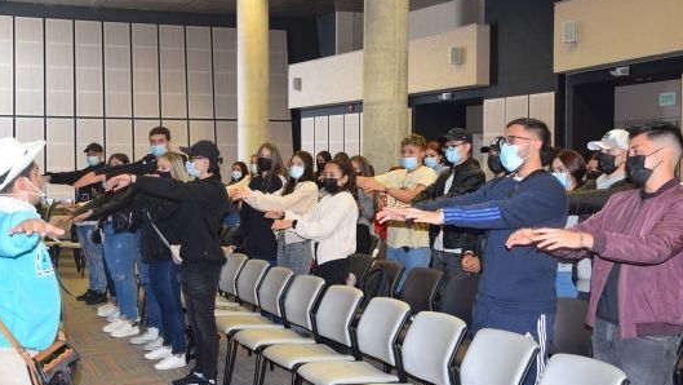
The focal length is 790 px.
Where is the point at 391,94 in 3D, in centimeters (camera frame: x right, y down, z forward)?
(61, -117, 943)

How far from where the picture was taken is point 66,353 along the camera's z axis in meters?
3.20

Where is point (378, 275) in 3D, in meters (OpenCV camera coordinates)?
(0.27, 0.61, 5.75)

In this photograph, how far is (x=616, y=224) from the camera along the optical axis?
10.3 ft

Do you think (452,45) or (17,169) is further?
(452,45)

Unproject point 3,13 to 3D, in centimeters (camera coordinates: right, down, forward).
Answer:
(-741, -392, 1737)

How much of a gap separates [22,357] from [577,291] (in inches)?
135

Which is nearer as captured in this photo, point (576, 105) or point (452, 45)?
point (576, 105)

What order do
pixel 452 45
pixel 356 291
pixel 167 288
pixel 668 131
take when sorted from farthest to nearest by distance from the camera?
pixel 452 45
pixel 167 288
pixel 356 291
pixel 668 131

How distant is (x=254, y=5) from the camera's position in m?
15.3

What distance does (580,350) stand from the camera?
399 cm

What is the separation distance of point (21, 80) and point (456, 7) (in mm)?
9713

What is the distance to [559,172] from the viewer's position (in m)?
5.42

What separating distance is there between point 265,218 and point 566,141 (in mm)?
5991

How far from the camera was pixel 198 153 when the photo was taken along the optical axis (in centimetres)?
521

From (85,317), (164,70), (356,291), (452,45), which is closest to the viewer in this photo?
(356,291)

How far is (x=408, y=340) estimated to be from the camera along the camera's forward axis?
400 cm

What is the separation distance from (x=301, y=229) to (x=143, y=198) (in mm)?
1294

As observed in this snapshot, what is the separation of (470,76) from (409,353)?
30.8ft

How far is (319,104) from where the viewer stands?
57.6ft

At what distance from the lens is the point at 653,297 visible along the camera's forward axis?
2.92 meters

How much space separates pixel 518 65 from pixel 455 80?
1.33m

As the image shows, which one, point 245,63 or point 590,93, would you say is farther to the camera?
point 245,63
